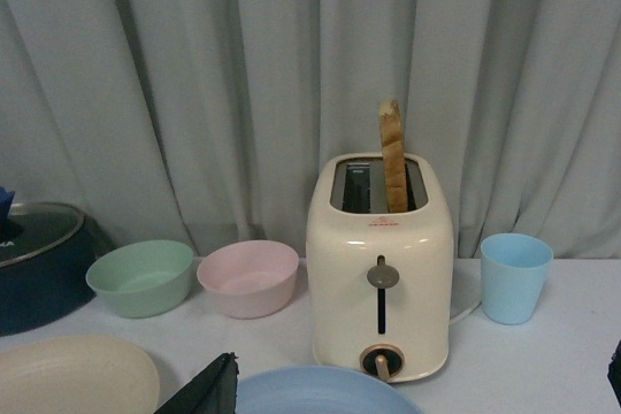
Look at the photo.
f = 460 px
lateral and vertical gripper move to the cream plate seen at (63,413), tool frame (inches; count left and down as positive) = (11, 10)
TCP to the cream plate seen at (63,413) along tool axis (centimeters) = 20
